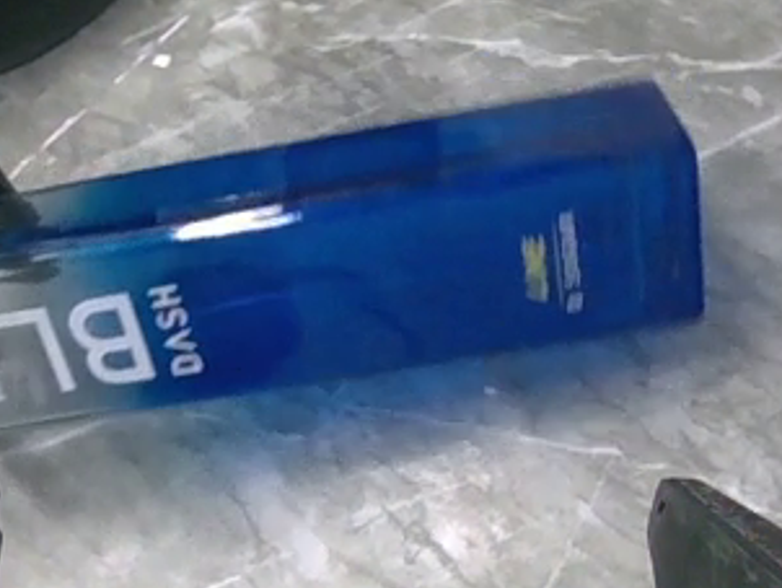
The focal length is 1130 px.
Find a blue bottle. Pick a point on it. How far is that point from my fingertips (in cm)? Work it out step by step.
Where the fingertips would meet: at (316, 504), depth: about 14.9 cm
Blue bottle: at (358, 252), depth: about 31.3 cm
Forward = object depth - fingertip depth = 31.3 - 14.9 = 16.4 cm
Right of the fingertips: about 0.5 cm
Down from the fingertips: about -4.9 cm
Total distance = sqrt(forward^2 + right^2 + down^2) = sqrt(16.4^2 + 0.5^2 + (-4.9)^2) = 17.1 cm
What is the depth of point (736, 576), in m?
0.114
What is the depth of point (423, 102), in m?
0.421
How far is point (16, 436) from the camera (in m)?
0.418
